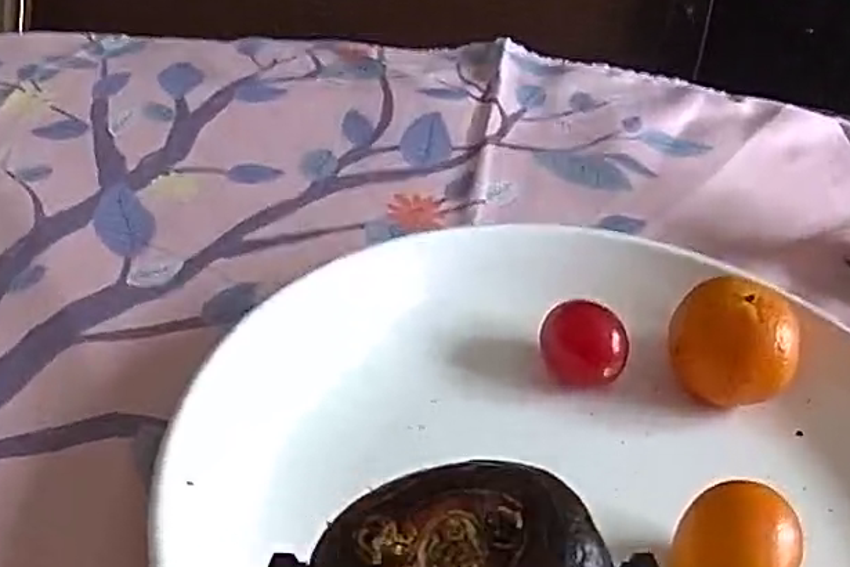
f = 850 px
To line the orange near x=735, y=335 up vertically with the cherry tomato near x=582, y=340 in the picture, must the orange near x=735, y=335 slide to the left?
yes
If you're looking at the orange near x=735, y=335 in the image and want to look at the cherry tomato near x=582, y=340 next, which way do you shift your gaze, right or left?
left
